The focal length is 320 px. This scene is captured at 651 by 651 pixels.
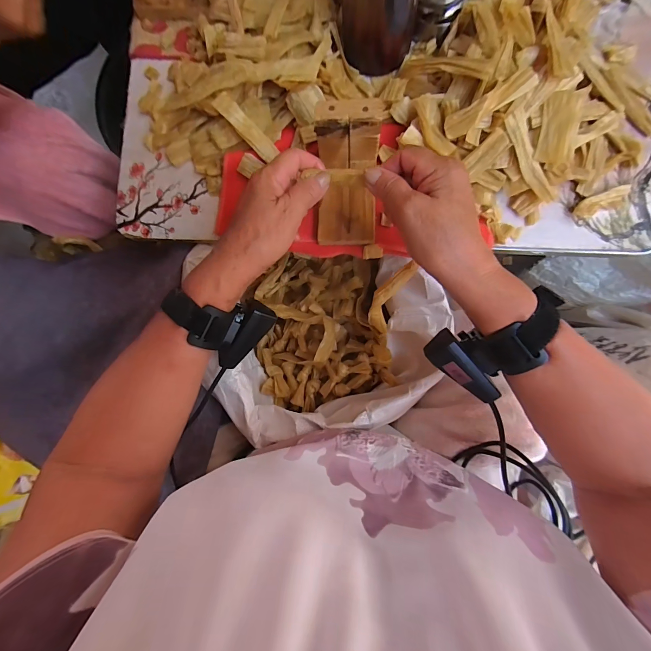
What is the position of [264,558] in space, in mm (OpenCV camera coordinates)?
(-32, 122, 170)

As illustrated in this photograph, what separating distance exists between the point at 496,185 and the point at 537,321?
17.8 centimetres

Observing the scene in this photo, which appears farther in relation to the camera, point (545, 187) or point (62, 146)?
point (62, 146)

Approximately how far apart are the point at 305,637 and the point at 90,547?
0.454ft

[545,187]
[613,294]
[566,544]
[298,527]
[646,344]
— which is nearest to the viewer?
[298,527]

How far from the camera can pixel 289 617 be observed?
148 mm

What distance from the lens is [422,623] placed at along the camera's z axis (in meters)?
0.161

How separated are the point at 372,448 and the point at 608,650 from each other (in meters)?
0.172

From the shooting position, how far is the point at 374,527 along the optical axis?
0.733 feet

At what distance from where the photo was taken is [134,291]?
0.399 meters

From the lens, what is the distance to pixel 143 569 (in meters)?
0.176

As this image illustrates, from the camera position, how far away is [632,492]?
0.715ft

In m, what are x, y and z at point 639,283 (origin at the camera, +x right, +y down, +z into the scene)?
(0.594, -0.078, 0.611)

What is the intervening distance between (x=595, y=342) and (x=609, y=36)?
38.8 cm

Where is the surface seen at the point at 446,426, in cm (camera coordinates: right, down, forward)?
(13.8, 11.5, 36.9)

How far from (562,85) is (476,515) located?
1.302 feet

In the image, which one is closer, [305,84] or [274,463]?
[274,463]

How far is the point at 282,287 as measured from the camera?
502mm

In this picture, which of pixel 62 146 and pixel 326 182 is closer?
pixel 326 182

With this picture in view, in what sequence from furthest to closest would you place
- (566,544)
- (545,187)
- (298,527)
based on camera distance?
(545,187) > (566,544) > (298,527)

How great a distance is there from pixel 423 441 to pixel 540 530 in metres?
0.158

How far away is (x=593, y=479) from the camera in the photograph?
23.9 cm

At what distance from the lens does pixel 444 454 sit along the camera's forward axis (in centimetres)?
36.8
